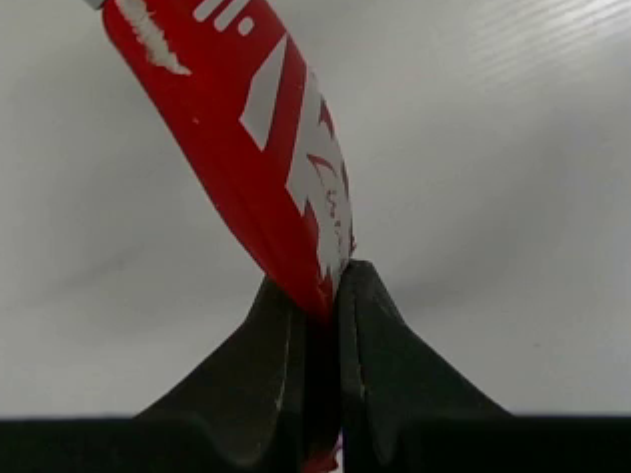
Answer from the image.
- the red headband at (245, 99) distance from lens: 10 centimeters
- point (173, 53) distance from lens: 9 centimeters
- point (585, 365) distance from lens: 37 centimeters
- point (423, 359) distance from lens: 9 centimeters
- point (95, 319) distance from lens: 47 centimeters
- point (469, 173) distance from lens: 37 centimeters
